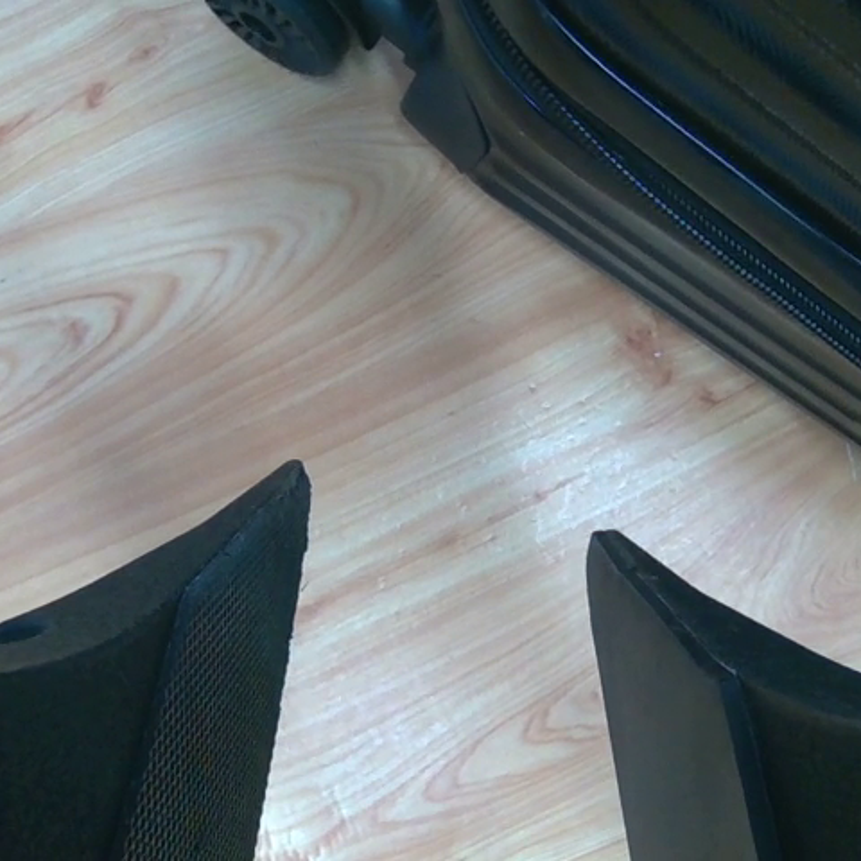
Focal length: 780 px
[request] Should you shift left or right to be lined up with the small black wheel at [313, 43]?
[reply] Hmm, left.
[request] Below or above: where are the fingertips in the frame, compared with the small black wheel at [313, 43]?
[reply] In the frame, the fingertips are below the small black wheel at [313, 43].
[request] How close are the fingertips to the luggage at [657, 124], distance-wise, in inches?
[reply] I estimate 3.6 inches.
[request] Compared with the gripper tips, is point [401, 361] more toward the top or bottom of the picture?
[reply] Point [401, 361] is closer to the top edge than the gripper tips.
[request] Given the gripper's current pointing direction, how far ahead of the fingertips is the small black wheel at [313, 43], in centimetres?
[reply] It's 16.3 centimetres.
